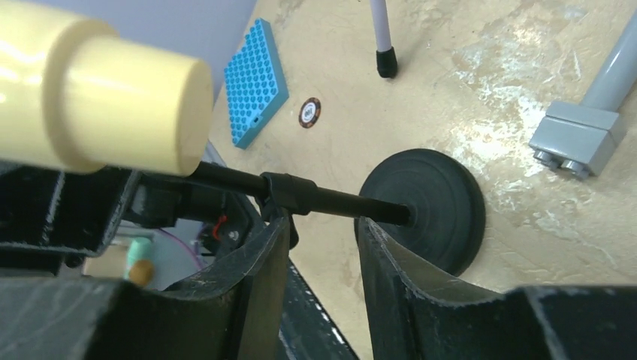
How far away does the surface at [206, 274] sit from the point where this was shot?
84 mm
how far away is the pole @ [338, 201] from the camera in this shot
198 mm
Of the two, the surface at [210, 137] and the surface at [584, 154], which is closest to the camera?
the surface at [584, 154]
